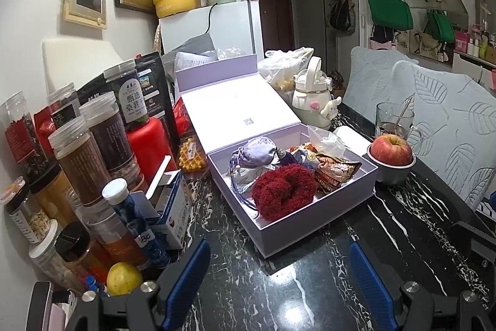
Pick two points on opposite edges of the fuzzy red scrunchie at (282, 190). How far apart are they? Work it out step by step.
Physical size ≈ 10.0 cm
Edge pixels: (255, 204), (314, 176)
Apparent size = √((314 - 255)² + (204 - 176)²) = 65 px
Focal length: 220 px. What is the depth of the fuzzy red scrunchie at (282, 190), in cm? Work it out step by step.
Depth = focal length · physical size / apparent size = 220 · 10.0 / 65 = 33.8 cm
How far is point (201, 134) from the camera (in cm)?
43.1
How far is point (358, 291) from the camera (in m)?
0.240
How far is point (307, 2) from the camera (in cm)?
264.5
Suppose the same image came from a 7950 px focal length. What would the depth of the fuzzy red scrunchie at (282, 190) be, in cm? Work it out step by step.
Depth = focal length · physical size / apparent size = 7950 · 10.0 / 65 = 1223.1 cm
